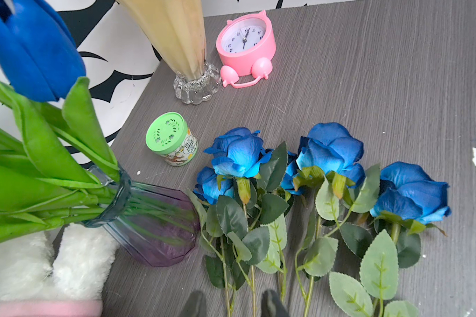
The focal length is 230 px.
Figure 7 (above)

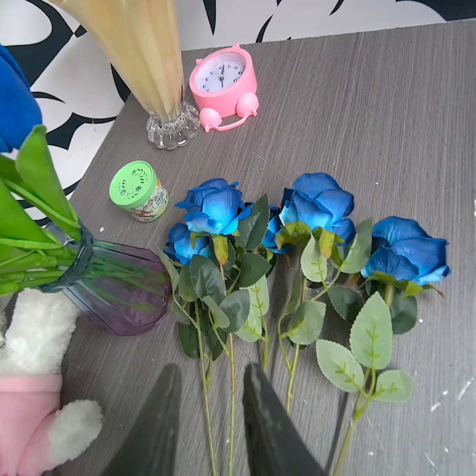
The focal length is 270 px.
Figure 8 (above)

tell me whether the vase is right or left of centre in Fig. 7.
left
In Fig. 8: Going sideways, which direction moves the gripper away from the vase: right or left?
right
